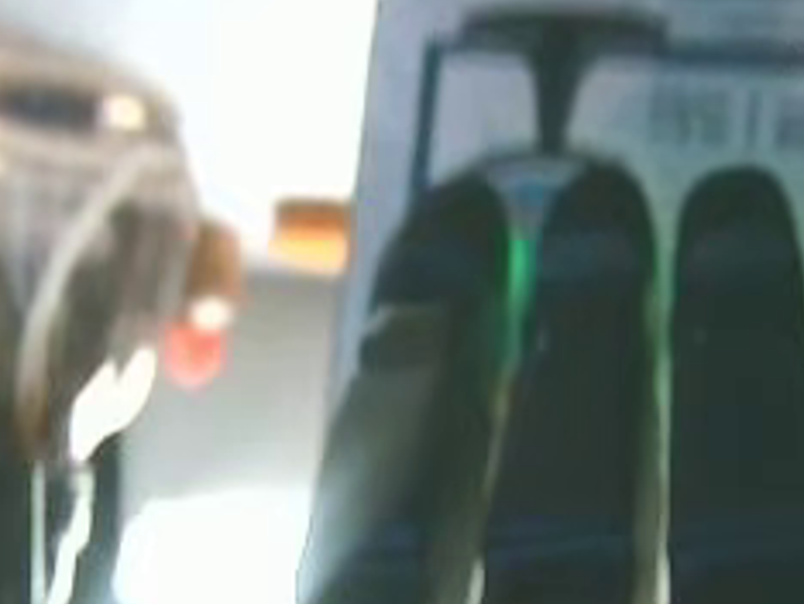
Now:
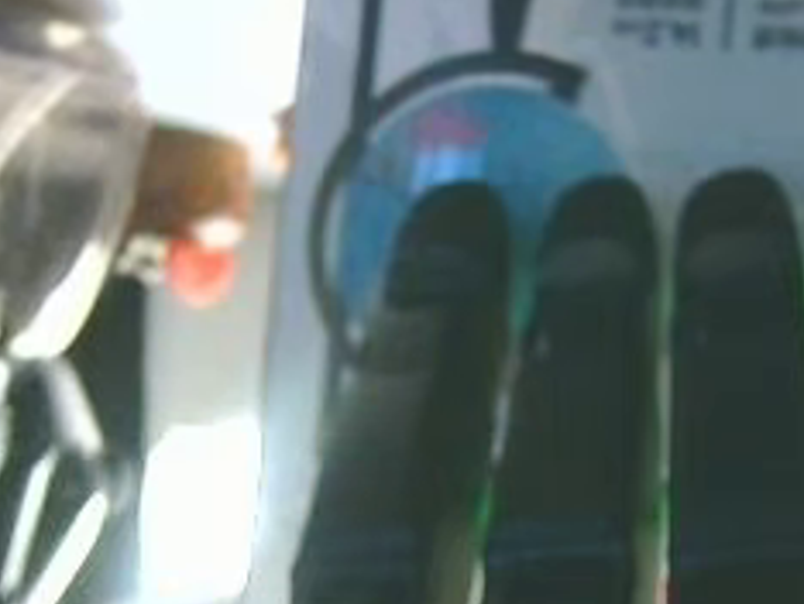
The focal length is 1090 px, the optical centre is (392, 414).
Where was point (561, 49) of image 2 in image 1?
[601, 146]
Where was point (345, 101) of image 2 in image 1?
[401, 193]
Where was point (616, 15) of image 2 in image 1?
[651, 115]
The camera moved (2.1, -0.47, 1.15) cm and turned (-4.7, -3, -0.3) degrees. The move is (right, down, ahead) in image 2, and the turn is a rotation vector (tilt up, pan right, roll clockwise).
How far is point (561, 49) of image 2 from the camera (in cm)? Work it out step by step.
Match in image 1: (601, 146)
Lens distortion: small
With the camera's turn undone = (601, 146) rotated by (4.7, 3, 0.3) degrees = (668, 47)
Parallax in x = 668 - 561 = 107 px
Pixels from centre = 668 - 392 = 276 px
Depth = (focal length * move right - pixels from centre * move ahead) / parallax = (1090 * 2.1 - 276 * 1.15) / 107 = (2289 - 317.4) / 107 = 1971.6 / 107 = 18.4 cm
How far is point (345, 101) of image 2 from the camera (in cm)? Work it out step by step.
Match in image 1: (401, 193)
Lens distortion: small
With the camera's turn undone = (401, 193) rotated by (4.7, 3, 0.3) degrees = (460, 98)
Parallax in x = 460 - 345 = 115 px
Pixels from centre = 460 - 392 = 68 px
Depth = (focal length * move right - pixels from centre * move ahead) / parallax = (1090 * 2.1 - 68 * 1.15) / 115 = (2289 - 78.2) / 115 = 2210.8 / 115 = 19.2 cm
